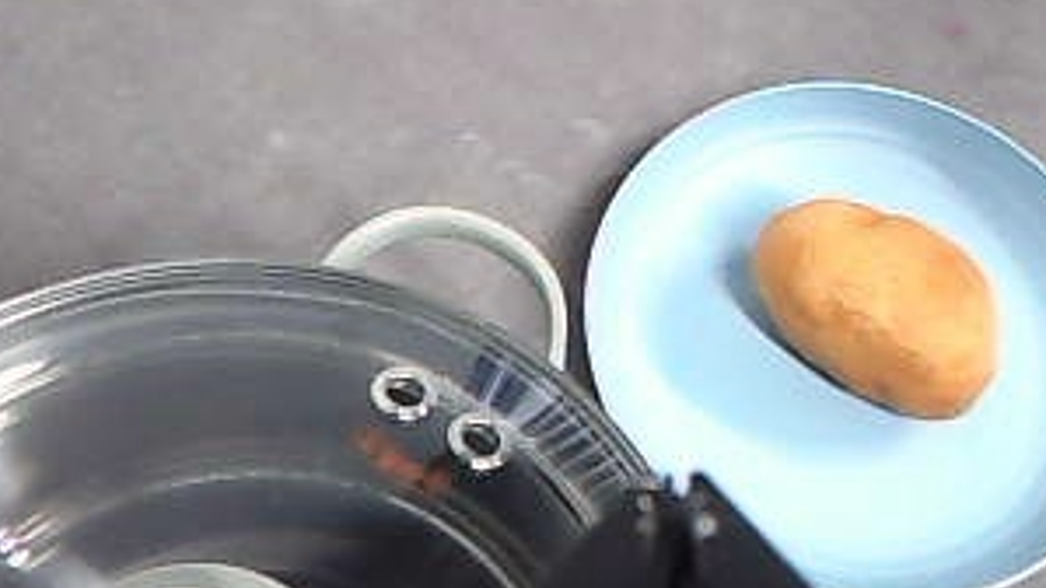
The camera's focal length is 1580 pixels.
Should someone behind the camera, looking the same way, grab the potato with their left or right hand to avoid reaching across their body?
right
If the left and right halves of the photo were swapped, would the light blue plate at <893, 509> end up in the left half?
yes
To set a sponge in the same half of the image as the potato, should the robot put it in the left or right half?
right
